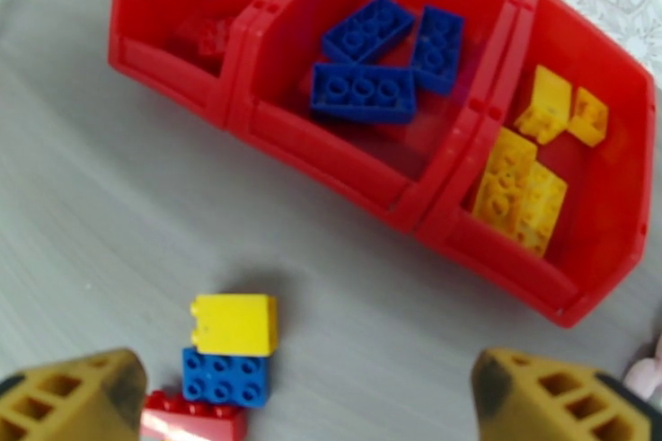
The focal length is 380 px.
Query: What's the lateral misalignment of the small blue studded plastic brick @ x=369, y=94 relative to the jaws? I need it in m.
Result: Roughly 0.033 m right.
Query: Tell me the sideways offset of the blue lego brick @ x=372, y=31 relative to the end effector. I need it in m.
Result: I'd say 0.039 m right.
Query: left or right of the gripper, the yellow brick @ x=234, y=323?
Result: That's left.
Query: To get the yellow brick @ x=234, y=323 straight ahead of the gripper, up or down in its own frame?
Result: Go down.
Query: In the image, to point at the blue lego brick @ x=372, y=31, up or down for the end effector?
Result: Up, in the image.
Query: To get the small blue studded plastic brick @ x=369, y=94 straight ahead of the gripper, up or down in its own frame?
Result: You'd move up.
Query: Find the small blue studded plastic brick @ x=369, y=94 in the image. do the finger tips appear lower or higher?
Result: In the image, the finger tips appear lower than the small blue studded plastic brick @ x=369, y=94.
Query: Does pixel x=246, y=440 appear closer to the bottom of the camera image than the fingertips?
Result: Yes.
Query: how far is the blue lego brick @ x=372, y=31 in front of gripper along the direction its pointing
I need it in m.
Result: 0.205 m ahead.
